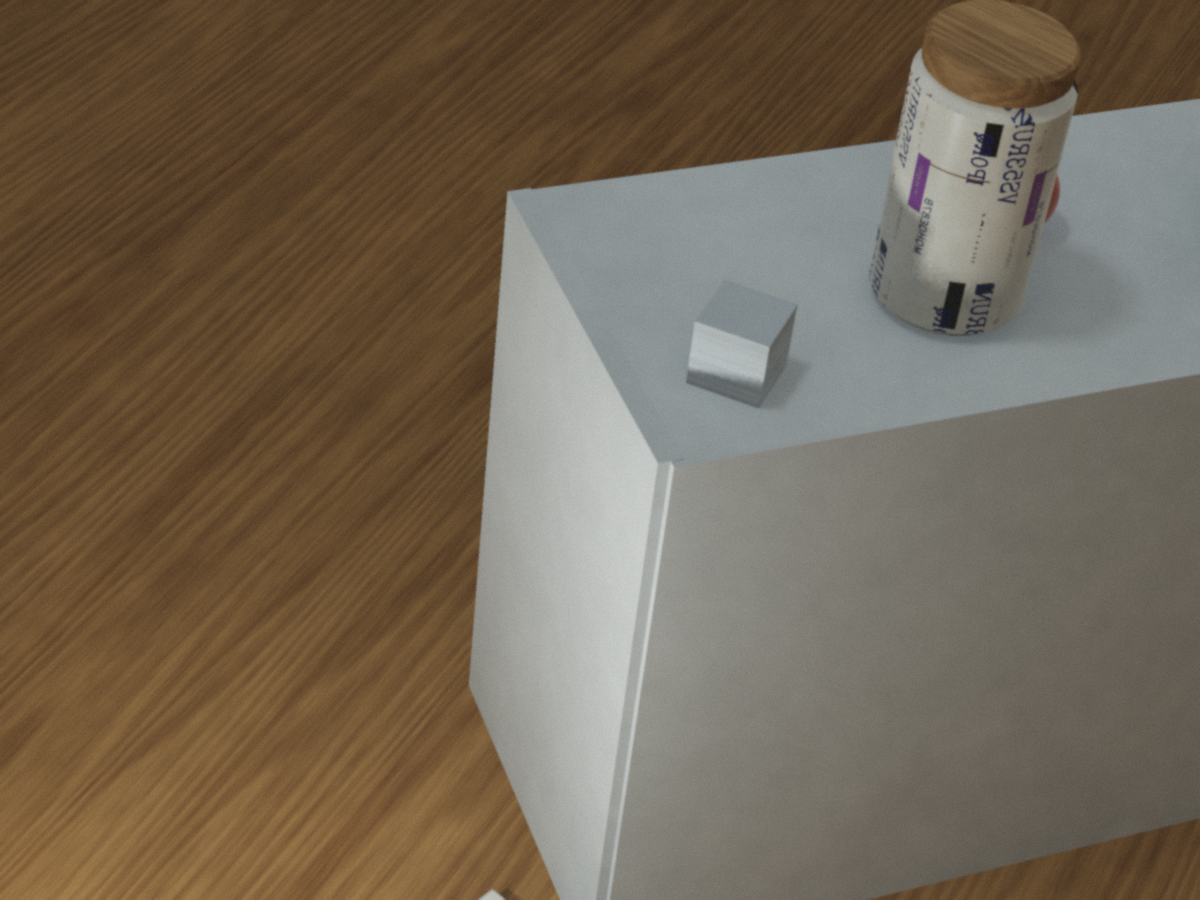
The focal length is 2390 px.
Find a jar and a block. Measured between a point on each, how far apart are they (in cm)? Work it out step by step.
Jar: at (974, 166), depth ≈ 101.4 cm
Block: at (741, 343), depth ≈ 101.2 cm
Gap across the image ≈ 12.4 cm
Depth gap = 101.4 - 101.2 = 0.2 cm
Distance = √(gap across the image² + depth gap²) = √(12.4² + 0.2²) = 12.4 cm
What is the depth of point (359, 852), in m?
1.26
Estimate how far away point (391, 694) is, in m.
1.35
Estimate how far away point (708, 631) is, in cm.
107.5
